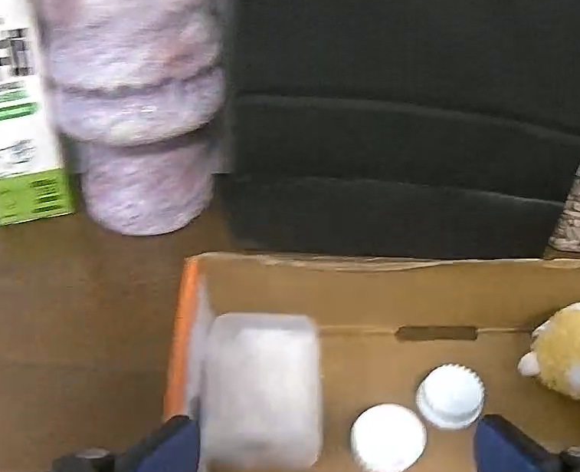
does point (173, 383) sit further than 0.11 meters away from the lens yes
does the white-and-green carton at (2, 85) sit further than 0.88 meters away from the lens no
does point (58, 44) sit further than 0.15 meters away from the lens yes
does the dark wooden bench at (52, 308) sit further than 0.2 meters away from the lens yes
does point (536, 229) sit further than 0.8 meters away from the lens no
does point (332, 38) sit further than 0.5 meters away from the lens no
